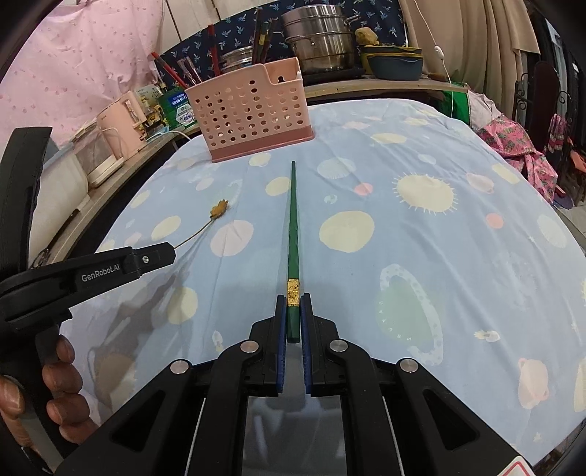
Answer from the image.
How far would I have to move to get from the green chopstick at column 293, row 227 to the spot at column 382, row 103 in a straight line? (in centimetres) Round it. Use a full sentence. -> The distance from the green chopstick at column 293, row 227 to the spot at column 382, row 103 is 49cm.
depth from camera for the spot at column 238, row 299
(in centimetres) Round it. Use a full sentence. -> The range from the camera to the spot at column 238, row 299 is 16cm.
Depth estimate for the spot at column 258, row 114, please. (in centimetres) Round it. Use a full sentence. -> The spot at column 258, row 114 has a depth from the camera of 31cm.
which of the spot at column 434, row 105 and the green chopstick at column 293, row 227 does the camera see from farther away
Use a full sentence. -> Of the spot at column 434, row 105 and the green chopstick at column 293, row 227, the one with the larger depth is the spot at column 434, row 105.
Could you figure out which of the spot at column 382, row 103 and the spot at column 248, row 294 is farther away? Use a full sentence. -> Comparing how far the spot at column 382, row 103 and the spot at column 248, row 294 are from the camera, the farther is the spot at column 382, row 103.
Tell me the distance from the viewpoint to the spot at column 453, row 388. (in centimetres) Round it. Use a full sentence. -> Measured from the camera, the spot at column 453, row 388 is 8cm away.
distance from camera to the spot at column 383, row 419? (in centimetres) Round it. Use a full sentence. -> The range from the camera to the spot at column 383, row 419 is 4cm.
